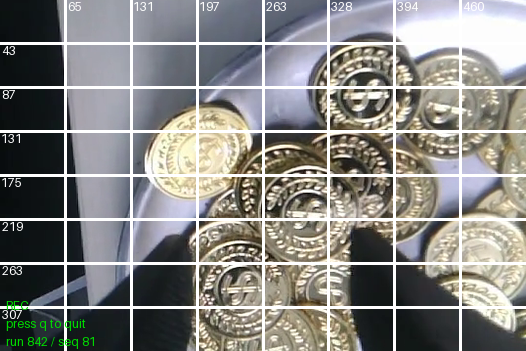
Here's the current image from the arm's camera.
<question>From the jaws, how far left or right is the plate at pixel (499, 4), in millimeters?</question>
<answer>My estimate is 68 millimeters to the right.</answer>
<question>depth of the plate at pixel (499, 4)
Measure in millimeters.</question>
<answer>The camera is 139 millimeters from the plate at pixel (499, 4).</answer>
